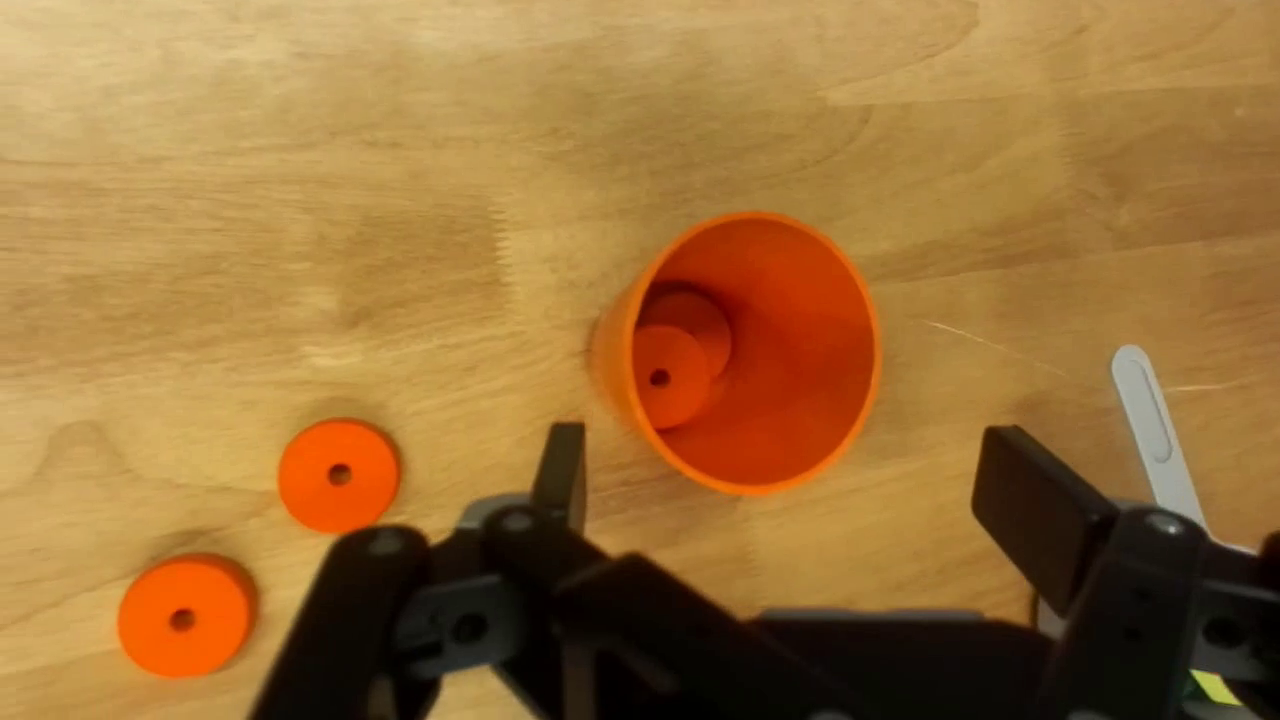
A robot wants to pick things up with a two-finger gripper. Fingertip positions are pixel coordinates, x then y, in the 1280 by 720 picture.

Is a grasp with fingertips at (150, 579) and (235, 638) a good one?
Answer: No

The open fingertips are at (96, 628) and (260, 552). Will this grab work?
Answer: Yes

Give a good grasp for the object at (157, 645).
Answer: [[109, 553], [272, 662]]

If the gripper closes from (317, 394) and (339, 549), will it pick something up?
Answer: Yes

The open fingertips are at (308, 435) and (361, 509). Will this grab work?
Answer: No

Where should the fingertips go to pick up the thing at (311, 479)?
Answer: [[261, 423], [420, 515]]

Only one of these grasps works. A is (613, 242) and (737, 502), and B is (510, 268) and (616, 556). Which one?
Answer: A

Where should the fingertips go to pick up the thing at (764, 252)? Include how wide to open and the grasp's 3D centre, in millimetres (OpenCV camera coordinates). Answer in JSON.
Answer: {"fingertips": [[654, 238], [667, 477]], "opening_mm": 90, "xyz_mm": [7, -2, 276]}

